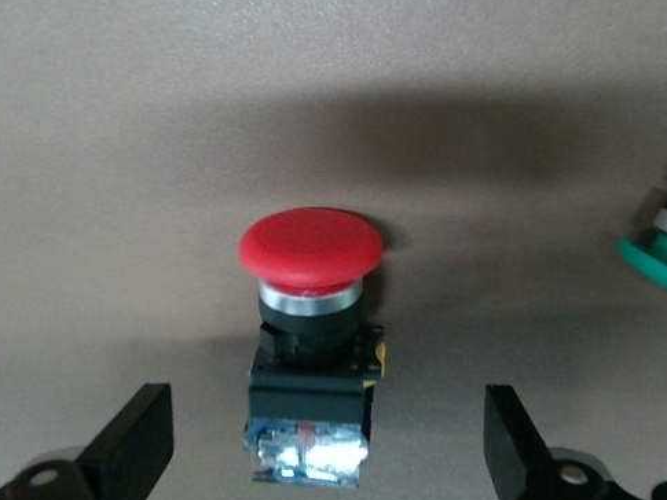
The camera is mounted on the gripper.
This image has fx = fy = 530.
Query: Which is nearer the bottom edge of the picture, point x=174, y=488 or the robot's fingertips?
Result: Point x=174, y=488
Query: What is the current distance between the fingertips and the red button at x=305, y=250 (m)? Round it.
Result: Around 0.06 m
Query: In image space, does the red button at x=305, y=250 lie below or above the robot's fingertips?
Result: Above
